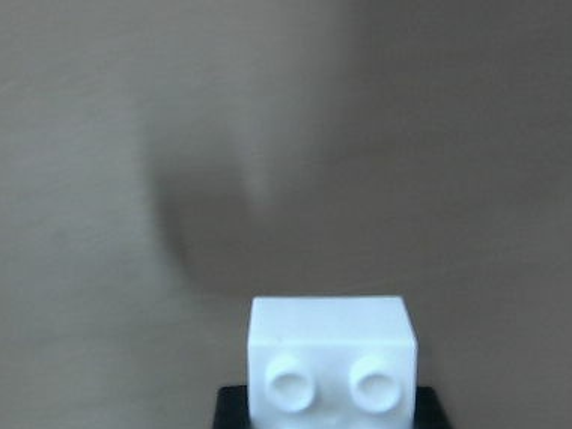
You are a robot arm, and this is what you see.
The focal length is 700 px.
The block at (331,389) or the spot at pixel (104,8), farther from camera?
(A) the spot at pixel (104,8) (B) the block at (331,389)

A

Estimate the camera's range to the spot at pixel (118,288).
(A) 0.116 m (B) 0.316 m (C) 0.191 m

C

Determine whether the spot at pixel (115,250) is positioned at a distance of less than 0.1 m from the camera.
(A) Yes (B) No

B

Can you tell how far the spot at pixel (337,246) is from the camera?
(A) 0.384 m (B) 0.187 m (C) 0.789 m

B

How far does the camera sit from the spot at pixel (151,23)?
(A) 0.172 m (B) 0.040 m (C) 0.082 m (D) 0.019 m

A

